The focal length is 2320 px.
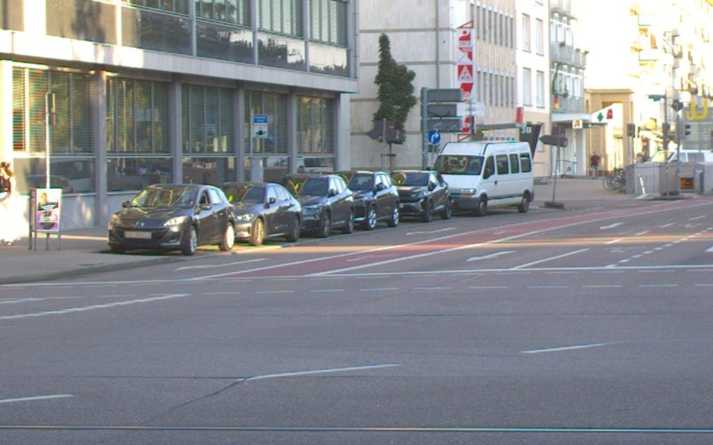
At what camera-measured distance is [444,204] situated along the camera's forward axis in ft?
230

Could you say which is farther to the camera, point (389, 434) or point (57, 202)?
point (57, 202)

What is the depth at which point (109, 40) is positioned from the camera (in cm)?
5896

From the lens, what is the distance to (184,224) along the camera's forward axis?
4799 centimetres

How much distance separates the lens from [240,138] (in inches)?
2894

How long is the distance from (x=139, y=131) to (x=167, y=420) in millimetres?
51014

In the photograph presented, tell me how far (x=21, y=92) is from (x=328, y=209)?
8498 millimetres

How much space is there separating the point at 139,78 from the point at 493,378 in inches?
1935

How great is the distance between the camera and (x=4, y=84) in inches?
2149

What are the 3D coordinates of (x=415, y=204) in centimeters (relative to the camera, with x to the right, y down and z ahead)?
(171, -53, 6691)

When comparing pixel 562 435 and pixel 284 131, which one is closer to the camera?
pixel 562 435

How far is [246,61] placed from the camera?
7096 centimetres

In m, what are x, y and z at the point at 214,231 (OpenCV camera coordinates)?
(-2.97, 0.18, 48.58)

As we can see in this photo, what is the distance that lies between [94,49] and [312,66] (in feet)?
69.8

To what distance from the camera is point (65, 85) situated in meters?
58.6

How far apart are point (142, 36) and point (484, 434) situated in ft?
165

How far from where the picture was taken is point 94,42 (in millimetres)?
57925

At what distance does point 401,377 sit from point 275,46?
59852mm

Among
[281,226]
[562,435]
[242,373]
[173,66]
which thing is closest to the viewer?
[562,435]

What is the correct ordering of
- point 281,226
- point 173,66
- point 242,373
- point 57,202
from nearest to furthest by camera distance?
point 242,373
point 57,202
point 281,226
point 173,66

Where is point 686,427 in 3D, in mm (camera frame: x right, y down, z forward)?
(1800, 1112, 12594)

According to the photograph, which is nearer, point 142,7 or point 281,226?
point 281,226

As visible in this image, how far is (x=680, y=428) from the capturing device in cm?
1254
